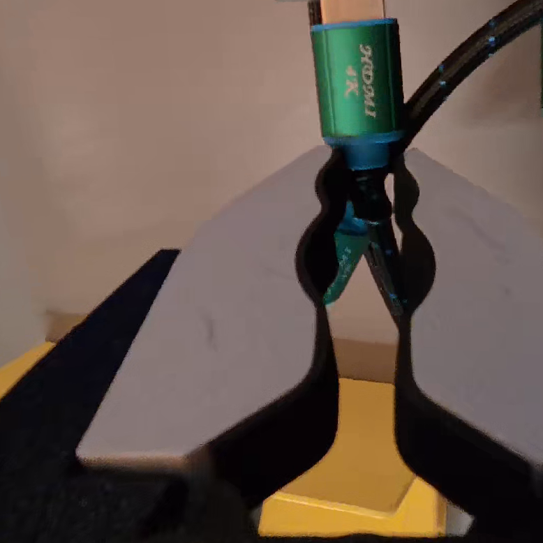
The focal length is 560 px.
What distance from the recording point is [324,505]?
26.8 centimetres

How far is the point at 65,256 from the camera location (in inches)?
15.65

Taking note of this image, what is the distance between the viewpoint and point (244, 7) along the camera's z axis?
0.28m

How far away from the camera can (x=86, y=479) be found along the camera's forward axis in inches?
2.72

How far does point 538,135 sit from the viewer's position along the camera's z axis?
247mm
